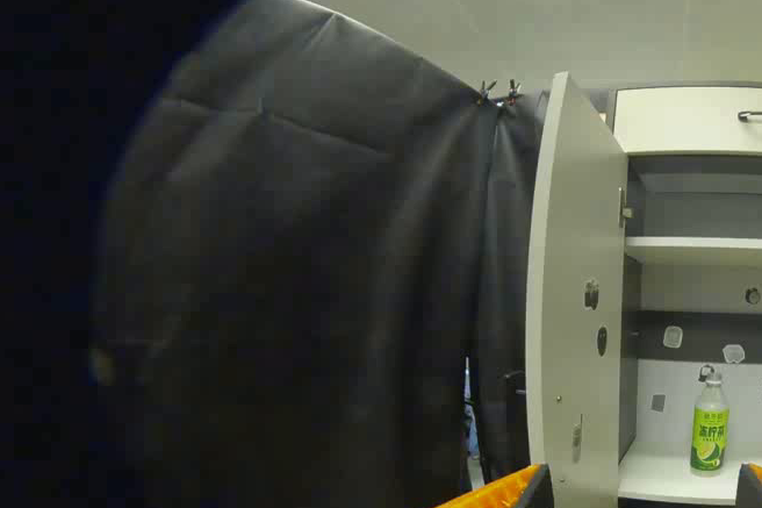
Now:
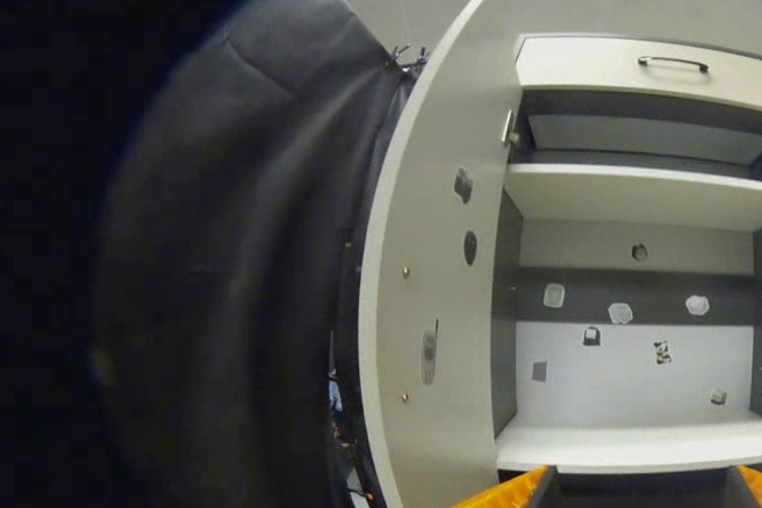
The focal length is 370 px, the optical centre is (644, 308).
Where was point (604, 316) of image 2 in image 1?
[718, 356]
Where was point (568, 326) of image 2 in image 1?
[685, 364]
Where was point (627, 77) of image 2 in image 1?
[729, 137]
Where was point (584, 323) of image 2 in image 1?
[700, 362]
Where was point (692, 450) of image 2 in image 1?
out of view
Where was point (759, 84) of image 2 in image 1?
out of view
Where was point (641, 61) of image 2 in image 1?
[741, 116]
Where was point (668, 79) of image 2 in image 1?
out of view
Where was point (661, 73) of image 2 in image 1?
out of view
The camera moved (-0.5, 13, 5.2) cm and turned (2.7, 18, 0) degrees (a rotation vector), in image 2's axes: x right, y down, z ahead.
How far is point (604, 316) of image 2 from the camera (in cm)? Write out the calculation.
Same point in image 1: (718, 356)
Lens distortion: too large to triangulate
Estimated depth: about 68.8 cm
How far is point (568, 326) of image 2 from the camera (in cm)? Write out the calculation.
Same point in image 1: (685, 364)
Lens distortion: too large to triangulate
Estimated depth: about 67.5 cm
